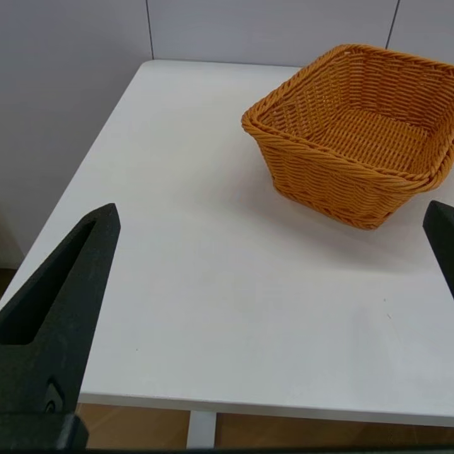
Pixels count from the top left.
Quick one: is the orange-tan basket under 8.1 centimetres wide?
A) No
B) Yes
A) No
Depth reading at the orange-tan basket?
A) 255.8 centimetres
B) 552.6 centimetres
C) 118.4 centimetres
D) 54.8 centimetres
D) 54.8 centimetres
